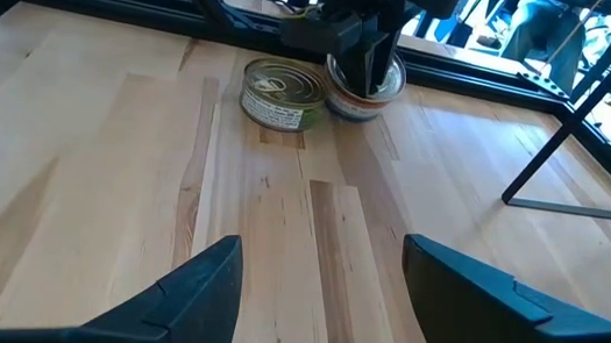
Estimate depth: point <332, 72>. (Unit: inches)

15.2in

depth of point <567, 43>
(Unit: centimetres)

249.9cm

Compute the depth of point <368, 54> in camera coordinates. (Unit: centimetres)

32.8cm

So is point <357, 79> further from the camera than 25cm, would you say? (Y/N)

Y

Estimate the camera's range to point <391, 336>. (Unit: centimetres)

23.7cm

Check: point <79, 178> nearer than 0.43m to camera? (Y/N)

Y

